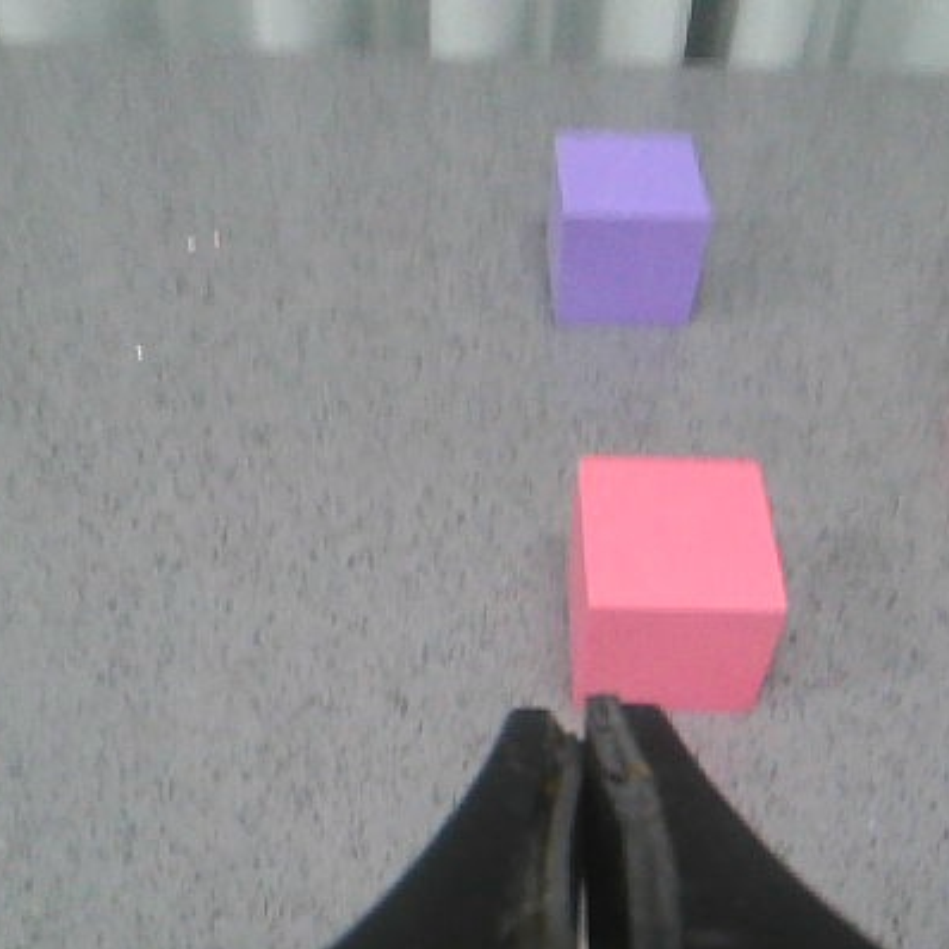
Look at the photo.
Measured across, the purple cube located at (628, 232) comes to 67 mm.
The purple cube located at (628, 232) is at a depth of 480 mm.
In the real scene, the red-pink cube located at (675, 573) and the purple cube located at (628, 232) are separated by 186 mm, point to point.
